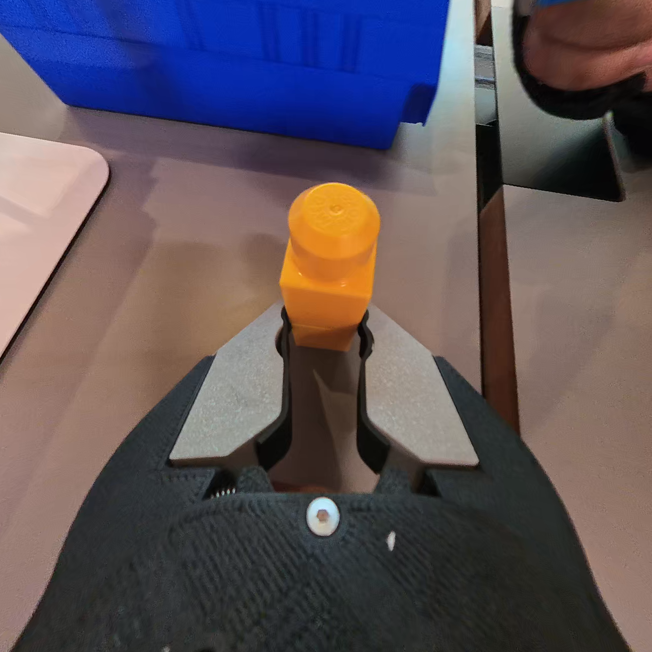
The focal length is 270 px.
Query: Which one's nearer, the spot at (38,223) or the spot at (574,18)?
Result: the spot at (574,18)
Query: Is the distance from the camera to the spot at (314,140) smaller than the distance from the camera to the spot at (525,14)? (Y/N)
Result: N
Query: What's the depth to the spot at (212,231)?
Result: approx. 7.4 inches
